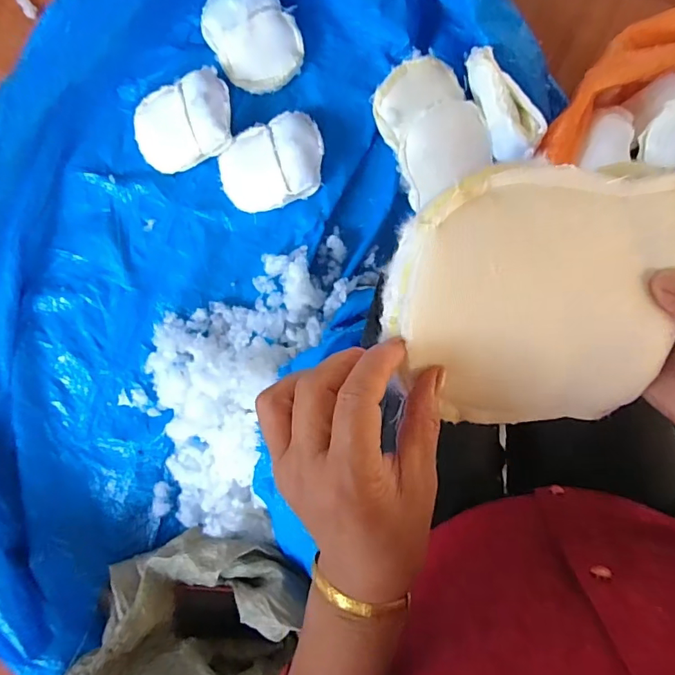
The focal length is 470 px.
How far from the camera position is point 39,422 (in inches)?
33.98

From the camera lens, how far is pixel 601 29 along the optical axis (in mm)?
799

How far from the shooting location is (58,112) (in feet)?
2.74

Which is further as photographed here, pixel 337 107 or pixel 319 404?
pixel 337 107

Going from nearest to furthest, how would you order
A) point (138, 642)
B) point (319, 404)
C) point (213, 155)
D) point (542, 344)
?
point (319, 404), point (542, 344), point (138, 642), point (213, 155)

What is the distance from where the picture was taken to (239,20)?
2.542 ft

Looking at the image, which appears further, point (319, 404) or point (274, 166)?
point (274, 166)

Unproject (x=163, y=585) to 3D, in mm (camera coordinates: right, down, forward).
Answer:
(-277, 395, 755)

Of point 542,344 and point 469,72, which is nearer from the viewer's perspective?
point 542,344

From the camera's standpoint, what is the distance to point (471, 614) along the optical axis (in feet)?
0.88

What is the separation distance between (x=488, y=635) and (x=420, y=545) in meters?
0.06

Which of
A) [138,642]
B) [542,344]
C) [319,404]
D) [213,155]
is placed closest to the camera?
[319,404]

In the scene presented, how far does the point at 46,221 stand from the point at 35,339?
0.713 feet

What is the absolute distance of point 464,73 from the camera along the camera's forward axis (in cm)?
75.4

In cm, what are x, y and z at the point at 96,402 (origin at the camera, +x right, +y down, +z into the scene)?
(-43.5, 11.7, 85.6)

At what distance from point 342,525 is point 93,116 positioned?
3.025 ft

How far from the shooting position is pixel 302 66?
0.83m

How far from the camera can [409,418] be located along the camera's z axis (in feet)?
0.78

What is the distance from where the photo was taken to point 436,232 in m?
0.21

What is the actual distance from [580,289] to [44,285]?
2.995 feet

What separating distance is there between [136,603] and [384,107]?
86.2cm

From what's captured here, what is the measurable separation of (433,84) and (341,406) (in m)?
0.68

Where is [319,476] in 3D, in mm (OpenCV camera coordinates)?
(-8, 63, 216)
